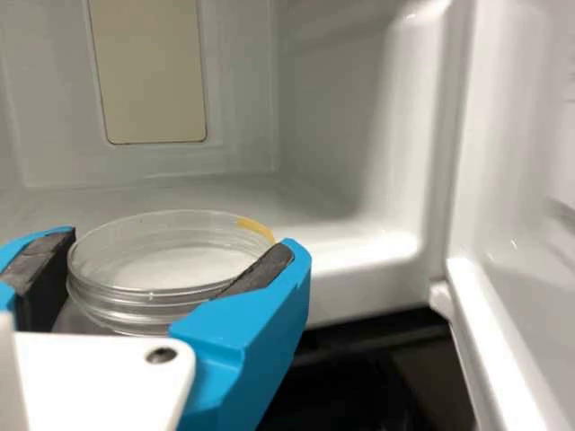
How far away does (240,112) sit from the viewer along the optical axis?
40.2cm

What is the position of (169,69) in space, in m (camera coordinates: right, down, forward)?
(-0.107, -0.132, 0.370)

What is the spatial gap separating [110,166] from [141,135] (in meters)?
0.041

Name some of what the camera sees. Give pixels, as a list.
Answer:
- petri dish (148, 301)
- incubator floor (207, 200)

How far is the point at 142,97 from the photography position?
37.0 cm

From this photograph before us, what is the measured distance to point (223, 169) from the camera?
0.414m

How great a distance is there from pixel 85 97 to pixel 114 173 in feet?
0.230

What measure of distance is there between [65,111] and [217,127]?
0.133 meters

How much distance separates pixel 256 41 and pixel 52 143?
0.207 metres

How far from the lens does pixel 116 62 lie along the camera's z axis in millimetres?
356

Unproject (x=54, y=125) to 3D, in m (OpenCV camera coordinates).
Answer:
(-0.204, -0.079, 0.357)

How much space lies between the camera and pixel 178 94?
378 mm

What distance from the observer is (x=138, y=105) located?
14.62 inches

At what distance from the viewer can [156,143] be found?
0.386m

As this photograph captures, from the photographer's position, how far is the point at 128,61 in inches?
14.08
